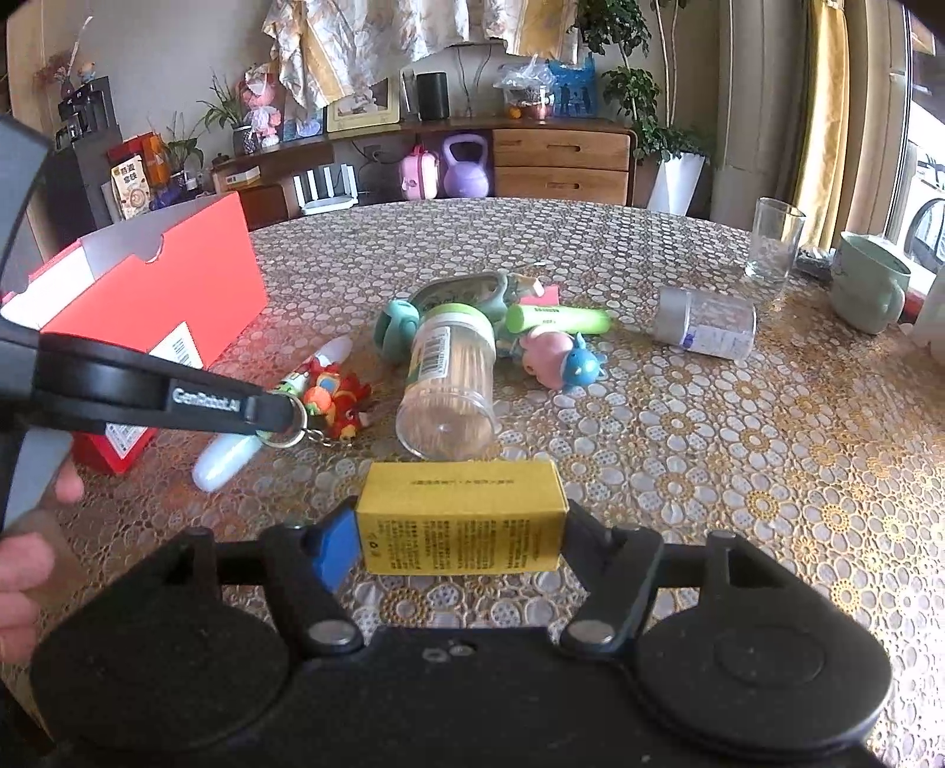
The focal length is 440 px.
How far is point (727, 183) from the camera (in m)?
1.339
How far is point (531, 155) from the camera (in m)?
1.383
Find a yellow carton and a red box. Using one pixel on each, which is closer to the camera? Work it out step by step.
Yellow carton: at (437, 518), depth ~ 11.4 cm
Red box: at (169, 283), depth ~ 23.8 cm
Comparison: 11.4 < 23.8
Closer: yellow carton
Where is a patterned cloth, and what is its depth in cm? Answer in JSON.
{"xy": [812, 446], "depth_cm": 19.9}
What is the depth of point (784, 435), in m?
0.209
